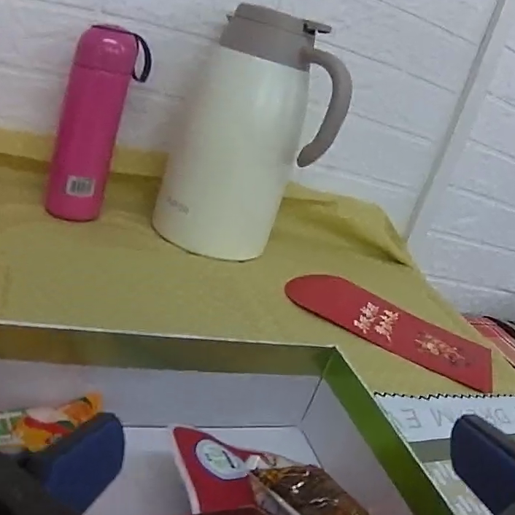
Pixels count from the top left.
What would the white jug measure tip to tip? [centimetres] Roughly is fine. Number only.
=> 26
